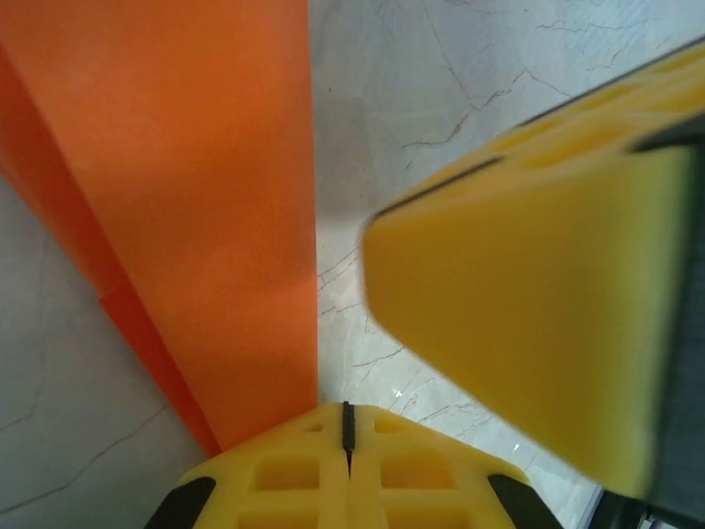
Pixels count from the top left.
The depth of point (423, 398) is 12.0 cm.
Of point (475, 146) and point (196, 229), the one nearer the lens is point (196, 229).
The distance from the camera to point (88, 431) comes out to 6.1 cm.
Point (88, 431) lies at a distance from point (196, 229) of about 3.3 cm.
Relative to the camera, point (78, 422) sits at a depth of 6.0 cm.
